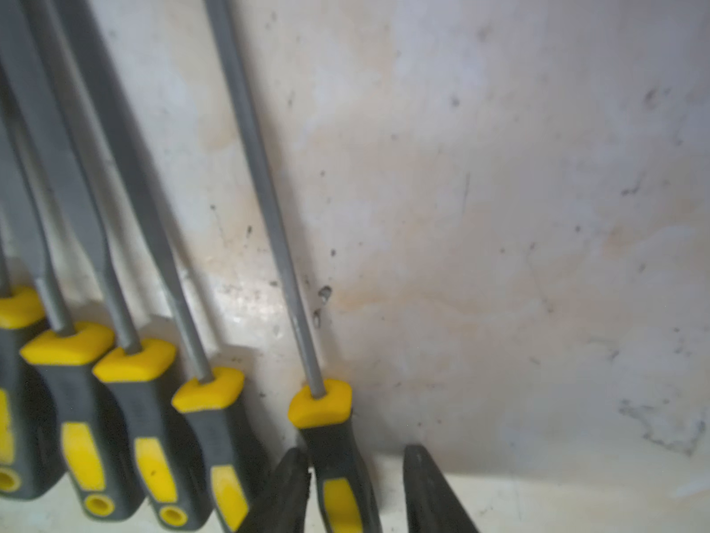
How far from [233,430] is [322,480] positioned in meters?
0.03

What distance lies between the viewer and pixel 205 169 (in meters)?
0.06

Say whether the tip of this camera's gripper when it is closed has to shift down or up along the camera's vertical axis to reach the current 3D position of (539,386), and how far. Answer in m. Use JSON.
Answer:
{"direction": "up", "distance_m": 0.024}

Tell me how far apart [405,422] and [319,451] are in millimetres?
25

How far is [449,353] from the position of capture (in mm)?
76

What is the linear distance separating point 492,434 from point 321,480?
1.94 inches

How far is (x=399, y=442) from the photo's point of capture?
0.284ft

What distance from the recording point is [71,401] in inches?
2.91

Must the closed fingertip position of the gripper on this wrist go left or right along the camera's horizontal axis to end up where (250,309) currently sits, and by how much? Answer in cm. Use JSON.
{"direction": "left", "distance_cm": 2.7}

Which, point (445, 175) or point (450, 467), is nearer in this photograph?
point (445, 175)

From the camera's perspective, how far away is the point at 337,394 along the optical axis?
7.7 centimetres

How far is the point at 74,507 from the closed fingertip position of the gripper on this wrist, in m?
0.11

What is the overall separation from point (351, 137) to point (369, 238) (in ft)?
0.07

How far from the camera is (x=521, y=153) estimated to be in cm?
6.0

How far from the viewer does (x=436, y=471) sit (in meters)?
0.07

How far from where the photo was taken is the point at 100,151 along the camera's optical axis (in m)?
0.06

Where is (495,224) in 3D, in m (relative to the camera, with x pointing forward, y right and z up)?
(0.065, 0.031, 0.008)

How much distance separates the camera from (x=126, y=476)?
0.08 meters

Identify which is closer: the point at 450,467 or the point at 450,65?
the point at 450,65

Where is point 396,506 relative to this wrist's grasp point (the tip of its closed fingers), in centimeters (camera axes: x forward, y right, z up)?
(0.3, 1.2, -2.0)

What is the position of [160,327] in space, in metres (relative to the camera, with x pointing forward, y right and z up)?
(0.078, -0.051, -0.015)

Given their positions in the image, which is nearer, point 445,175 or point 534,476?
point 445,175

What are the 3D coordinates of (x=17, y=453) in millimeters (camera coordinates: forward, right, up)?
(78, -89, -46)

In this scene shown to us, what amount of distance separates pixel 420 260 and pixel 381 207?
0.01 meters

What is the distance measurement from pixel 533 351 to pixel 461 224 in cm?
3.7
